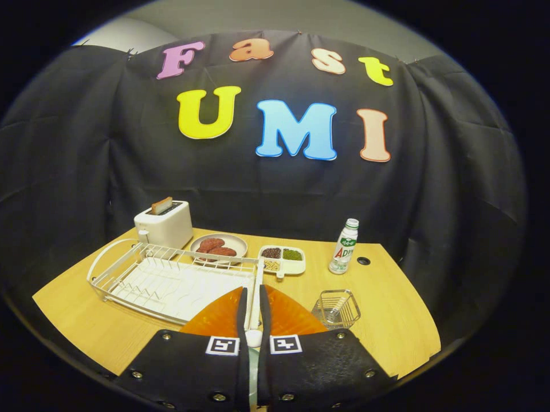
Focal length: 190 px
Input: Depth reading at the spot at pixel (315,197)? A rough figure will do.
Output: 0.82 meters
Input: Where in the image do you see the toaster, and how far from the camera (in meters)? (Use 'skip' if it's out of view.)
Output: (165,226), 0.49 meters
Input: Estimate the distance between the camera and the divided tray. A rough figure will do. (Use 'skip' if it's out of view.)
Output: 0.59 meters
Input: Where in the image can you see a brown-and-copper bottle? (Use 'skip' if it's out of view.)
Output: skip
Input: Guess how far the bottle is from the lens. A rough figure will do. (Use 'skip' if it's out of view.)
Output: 0.50 meters
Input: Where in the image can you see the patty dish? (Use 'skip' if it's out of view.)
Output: (217,242)
